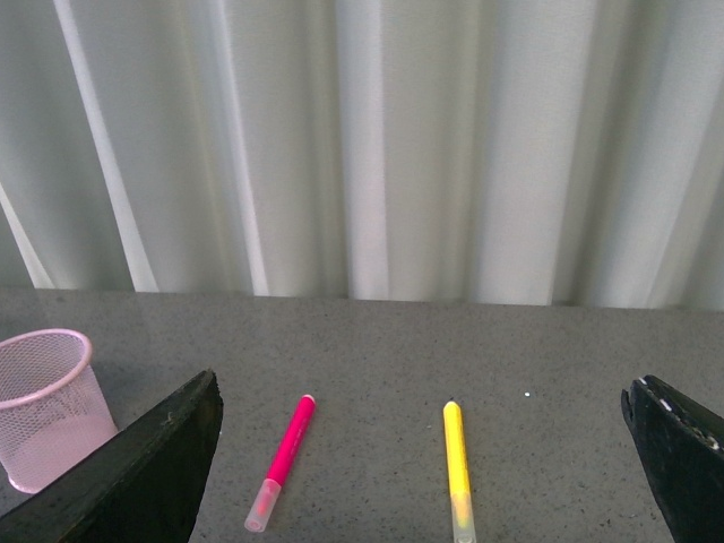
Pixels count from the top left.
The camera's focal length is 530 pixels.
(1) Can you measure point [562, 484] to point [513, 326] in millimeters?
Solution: 226 millimeters
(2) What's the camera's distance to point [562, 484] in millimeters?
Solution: 391 millimeters
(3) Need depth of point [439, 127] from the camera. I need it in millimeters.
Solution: 561 millimeters
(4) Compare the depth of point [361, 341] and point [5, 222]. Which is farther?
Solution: Point [5, 222]
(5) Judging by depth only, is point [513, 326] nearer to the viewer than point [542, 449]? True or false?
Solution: False
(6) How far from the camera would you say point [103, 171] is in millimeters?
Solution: 592 millimeters
